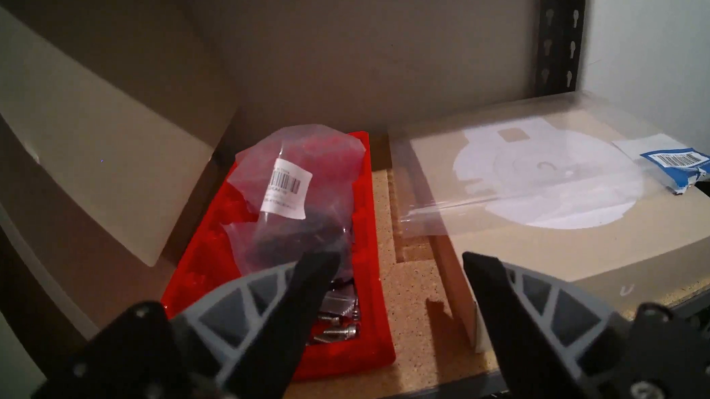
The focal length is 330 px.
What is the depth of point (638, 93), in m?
0.484
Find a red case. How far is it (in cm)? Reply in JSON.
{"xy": [206, 266], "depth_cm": 17.2}
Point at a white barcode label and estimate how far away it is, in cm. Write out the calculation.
Position in the image: (290, 180)
Edge pixels: (282, 215), (294, 163)
Size in the image = sqrt((294 - 282)^2 + (215 - 163)^2) = 53 px
Physical size: about 3.0 cm
Distance = focal length * physical size / size in the image = 330 * 3.0 / 53 = 18.7 cm
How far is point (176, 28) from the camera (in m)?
0.270
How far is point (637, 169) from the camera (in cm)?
22.1
